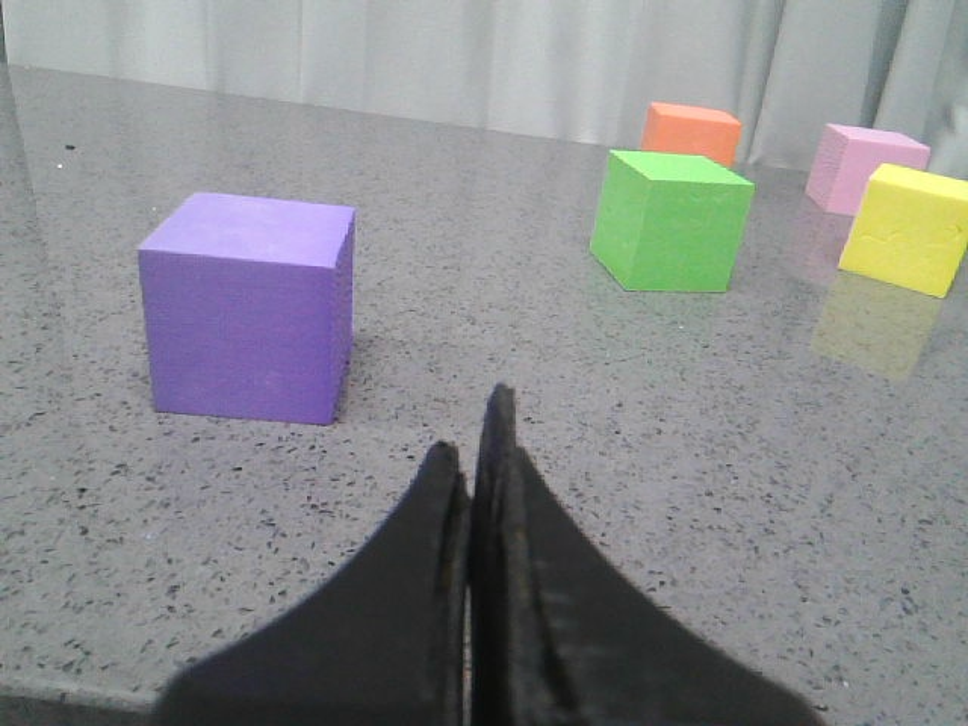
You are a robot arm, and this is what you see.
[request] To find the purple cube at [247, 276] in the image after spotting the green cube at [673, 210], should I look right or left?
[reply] Left.
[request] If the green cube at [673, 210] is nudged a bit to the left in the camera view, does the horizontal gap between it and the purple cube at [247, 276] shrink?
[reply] Yes.
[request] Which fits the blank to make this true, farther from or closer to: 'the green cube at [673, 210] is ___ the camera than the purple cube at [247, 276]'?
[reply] Farther from.
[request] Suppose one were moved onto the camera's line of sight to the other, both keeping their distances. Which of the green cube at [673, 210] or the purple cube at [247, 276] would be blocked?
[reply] The green cube.
